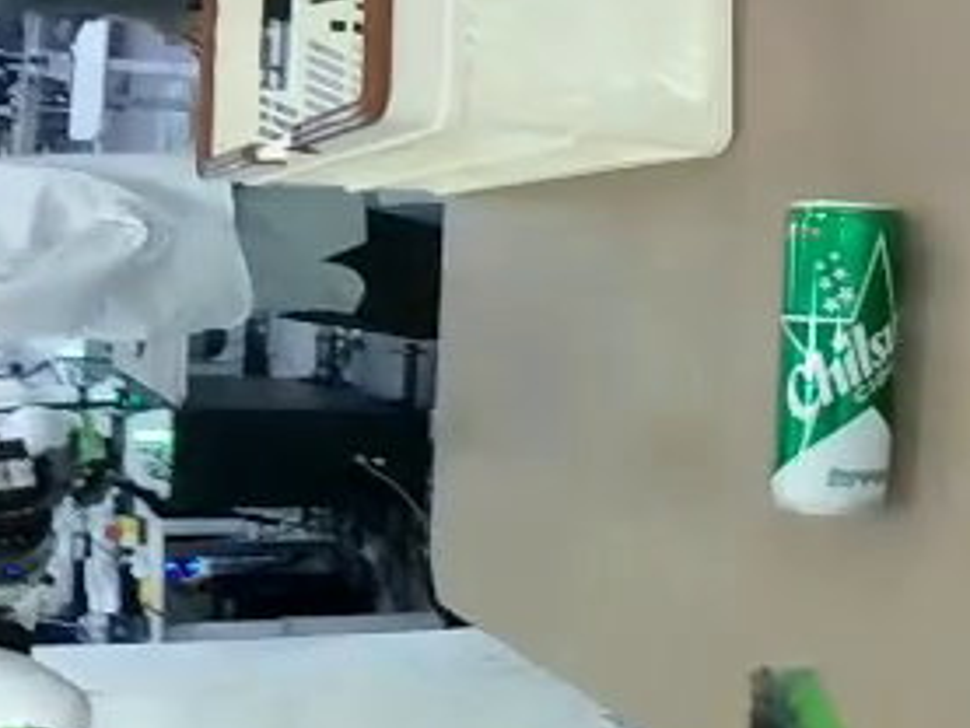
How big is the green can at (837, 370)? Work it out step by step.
Real size ≈ 13.1 cm
Endpoints: (829, 511), (847, 203)
Apparent size = √((847 − 829)² + (511 − 203)²) = 309 px
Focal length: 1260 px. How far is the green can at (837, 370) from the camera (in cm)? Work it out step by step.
Distance = focal length × real size ÷ apparent size = 1260 × 13.1 ÷ 309 = 53.4 cm
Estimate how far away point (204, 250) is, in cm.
184.8
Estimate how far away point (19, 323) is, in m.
1.685
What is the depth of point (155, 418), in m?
2.938
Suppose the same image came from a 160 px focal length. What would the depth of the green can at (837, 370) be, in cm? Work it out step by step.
Distance = focal length × real size ÷ apparent size = 160 × 13.1 ÷ 309 = 6.8 cm
